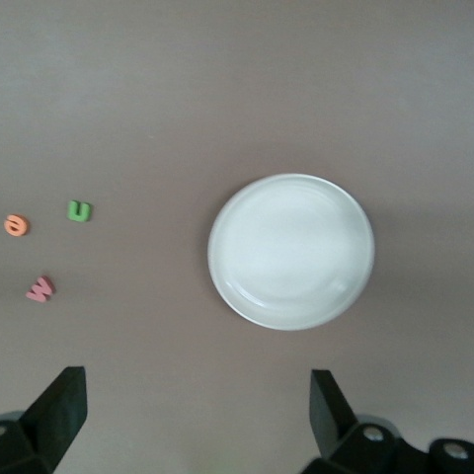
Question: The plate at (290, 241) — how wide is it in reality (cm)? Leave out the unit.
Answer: 20.0

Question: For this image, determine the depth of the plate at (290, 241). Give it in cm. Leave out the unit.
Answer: 47.9

